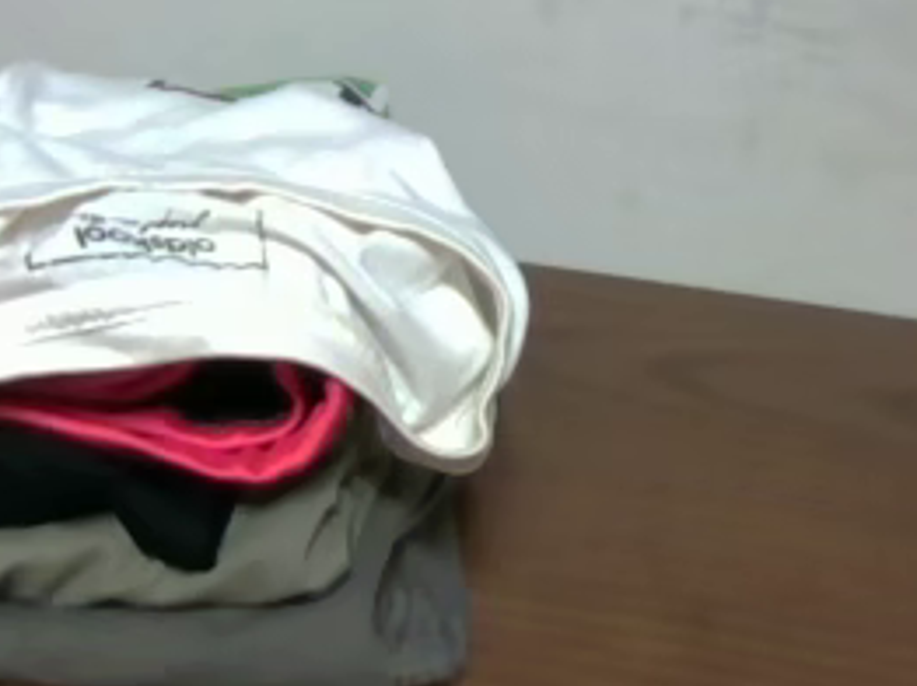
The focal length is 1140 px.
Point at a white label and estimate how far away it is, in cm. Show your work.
Location: (141, 225)
Edges: (50, 233), (260, 229)
Span in the image = √((260 − 50)² + (233 − 229)²) = 210 px
Actual span ≈ 5.0 cm
Depth = focal length × actual span ÷ span in the image = 1140 × 5.0 ÷ 210 = 27.1 cm
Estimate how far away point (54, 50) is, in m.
0.56
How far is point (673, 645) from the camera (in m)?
0.37
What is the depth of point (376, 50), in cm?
56.1
